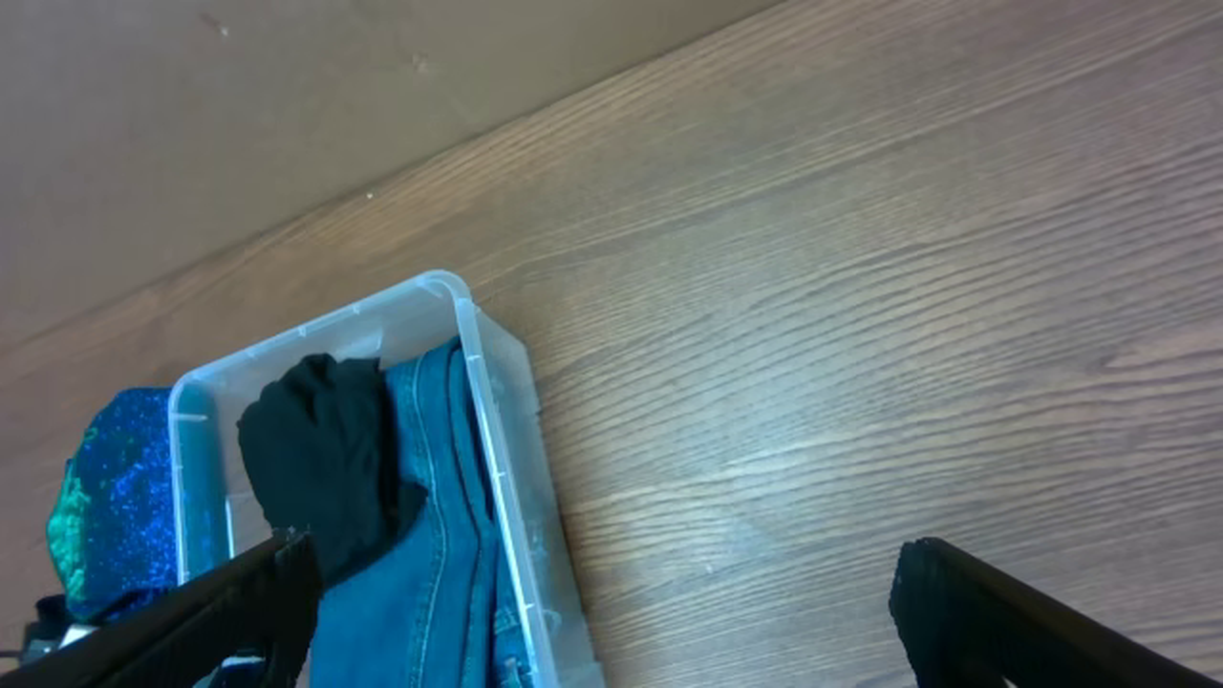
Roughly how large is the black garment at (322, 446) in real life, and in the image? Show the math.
Physical span ≈ 16.2 cm
Edge pixels: (294, 367), (364, 565)
Span in the image = √((364 − 294)² + (565 − 367)²) = 210 px
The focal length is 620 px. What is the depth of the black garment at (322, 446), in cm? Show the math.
Depth = focal length × physical span ÷ span in the image = 620 × 16.2 ÷ 210 = 47.8 cm
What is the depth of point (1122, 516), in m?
0.397
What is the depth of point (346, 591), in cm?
49.1
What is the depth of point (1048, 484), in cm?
41.3
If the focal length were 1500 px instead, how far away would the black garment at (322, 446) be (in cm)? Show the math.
Depth = focal length × physical span ÷ span in the image = 1500 × 16.2 ÷ 210 = 115.7 cm
